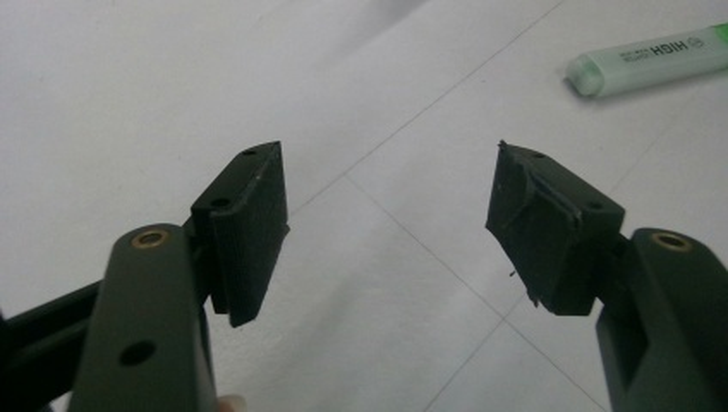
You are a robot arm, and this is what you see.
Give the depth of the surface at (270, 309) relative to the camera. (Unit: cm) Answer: 14.8
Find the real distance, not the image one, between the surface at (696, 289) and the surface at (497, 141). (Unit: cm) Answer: 13.1
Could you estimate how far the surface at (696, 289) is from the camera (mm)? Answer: 61
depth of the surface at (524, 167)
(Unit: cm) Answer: 9.4
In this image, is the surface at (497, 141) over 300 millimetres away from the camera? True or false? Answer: false
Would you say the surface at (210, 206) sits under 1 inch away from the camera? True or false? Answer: false
